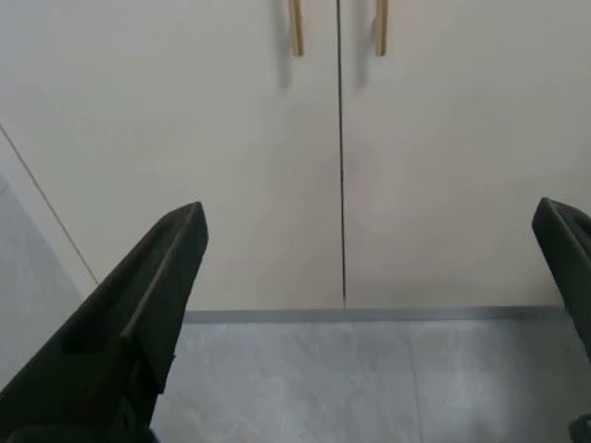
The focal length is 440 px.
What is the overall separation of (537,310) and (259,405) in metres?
0.544

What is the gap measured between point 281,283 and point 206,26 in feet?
1.308

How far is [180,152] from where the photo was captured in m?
0.551

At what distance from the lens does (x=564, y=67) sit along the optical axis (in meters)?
0.438

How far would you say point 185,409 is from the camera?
0.757m

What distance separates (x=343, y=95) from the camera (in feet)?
1.579

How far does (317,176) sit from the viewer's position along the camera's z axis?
22.03 inches

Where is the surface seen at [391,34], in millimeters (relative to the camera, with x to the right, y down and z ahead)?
(95, -185, 432)

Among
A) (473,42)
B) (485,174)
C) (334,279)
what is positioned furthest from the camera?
(334,279)

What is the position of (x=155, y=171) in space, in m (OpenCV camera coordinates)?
(-0.174, -0.063, 0.574)

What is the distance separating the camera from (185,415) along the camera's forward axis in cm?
75.2

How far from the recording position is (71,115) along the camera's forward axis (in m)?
0.529

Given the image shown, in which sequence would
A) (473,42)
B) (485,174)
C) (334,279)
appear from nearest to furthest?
1. (473,42)
2. (485,174)
3. (334,279)

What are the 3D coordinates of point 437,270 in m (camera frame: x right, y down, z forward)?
(0.220, 0.075, 0.666)

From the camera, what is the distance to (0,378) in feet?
1.963

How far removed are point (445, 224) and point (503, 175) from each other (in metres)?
0.104

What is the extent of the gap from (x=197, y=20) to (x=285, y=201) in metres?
0.238

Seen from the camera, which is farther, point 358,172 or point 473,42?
point 358,172

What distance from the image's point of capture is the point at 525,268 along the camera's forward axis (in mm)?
651

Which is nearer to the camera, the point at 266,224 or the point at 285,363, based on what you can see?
the point at 266,224

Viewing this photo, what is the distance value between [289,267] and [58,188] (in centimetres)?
32.7

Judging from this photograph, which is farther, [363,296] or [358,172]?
[363,296]

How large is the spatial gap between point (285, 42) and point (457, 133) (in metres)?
0.219
